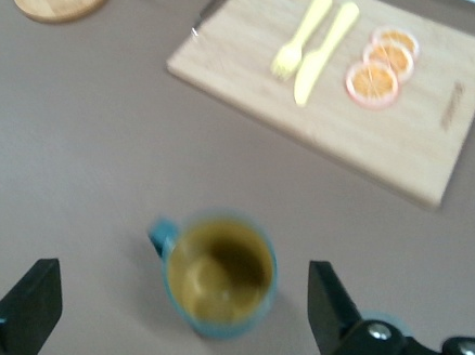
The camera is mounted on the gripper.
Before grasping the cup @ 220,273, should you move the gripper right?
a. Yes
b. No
a
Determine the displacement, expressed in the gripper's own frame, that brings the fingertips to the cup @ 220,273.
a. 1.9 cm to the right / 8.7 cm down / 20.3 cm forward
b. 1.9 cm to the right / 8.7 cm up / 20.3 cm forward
a
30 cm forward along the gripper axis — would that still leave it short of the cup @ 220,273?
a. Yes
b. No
b
